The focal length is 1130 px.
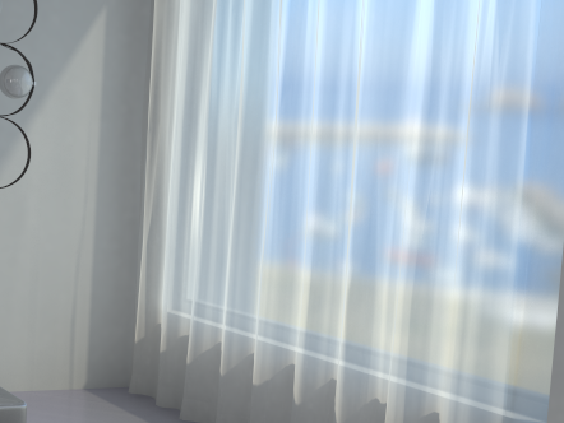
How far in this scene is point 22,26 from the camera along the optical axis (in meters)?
6.01

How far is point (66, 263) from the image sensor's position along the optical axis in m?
6.23

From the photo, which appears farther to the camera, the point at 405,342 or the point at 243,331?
the point at 243,331

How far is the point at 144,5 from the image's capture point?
6390 mm

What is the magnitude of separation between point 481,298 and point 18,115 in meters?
3.07

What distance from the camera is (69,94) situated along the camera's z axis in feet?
20.3

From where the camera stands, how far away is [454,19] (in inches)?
163

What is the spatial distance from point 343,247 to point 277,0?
48.8 inches

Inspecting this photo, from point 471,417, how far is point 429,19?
4.71ft

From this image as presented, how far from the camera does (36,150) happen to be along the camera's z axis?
20.0 ft

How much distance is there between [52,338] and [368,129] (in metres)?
2.57

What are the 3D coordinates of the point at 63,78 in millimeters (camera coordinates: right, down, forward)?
(-1193, -726, 6155)

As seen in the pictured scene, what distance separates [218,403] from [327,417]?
794 millimetres

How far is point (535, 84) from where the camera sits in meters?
3.75

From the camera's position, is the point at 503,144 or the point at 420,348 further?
the point at 420,348

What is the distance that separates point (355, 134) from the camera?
462cm

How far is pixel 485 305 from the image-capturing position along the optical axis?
3.93m

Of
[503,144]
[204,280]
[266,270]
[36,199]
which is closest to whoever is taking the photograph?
[503,144]

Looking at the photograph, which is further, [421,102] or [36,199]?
[36,199]

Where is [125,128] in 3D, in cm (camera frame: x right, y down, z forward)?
(-88, -47, 637)

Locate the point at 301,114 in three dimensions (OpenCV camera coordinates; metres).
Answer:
(0.08, -0.42, 4.99)

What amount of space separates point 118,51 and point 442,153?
271 cm

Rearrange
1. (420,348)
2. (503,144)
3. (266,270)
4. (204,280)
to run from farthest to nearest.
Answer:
(204,280) > (266,270) > (420,348) > (503,144)
